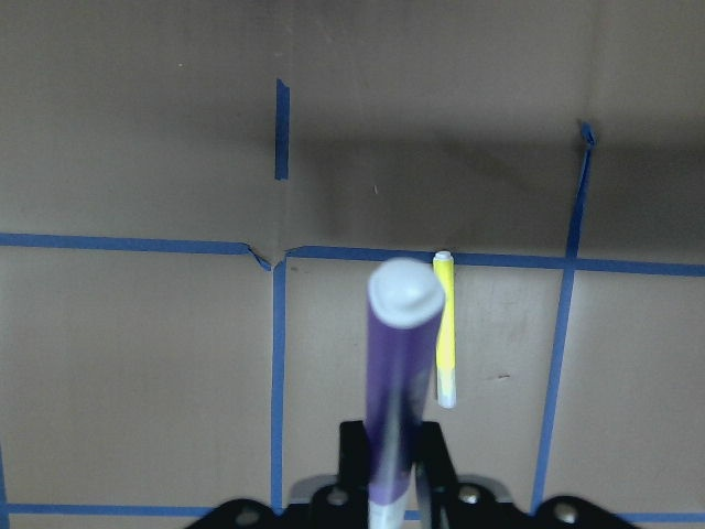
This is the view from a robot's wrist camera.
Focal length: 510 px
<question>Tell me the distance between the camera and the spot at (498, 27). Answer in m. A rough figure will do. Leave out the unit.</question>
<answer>0.38</answer>
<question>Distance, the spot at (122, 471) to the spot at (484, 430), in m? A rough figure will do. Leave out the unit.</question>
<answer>0.32</answer>
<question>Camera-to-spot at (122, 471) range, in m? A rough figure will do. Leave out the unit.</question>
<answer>0.44</answer>
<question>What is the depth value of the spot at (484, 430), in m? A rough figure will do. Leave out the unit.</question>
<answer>0.45</answer>
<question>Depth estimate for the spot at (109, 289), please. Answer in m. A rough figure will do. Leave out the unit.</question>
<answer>0.41</answer>
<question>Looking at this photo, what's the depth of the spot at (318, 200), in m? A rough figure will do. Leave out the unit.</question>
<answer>0.40</answer>
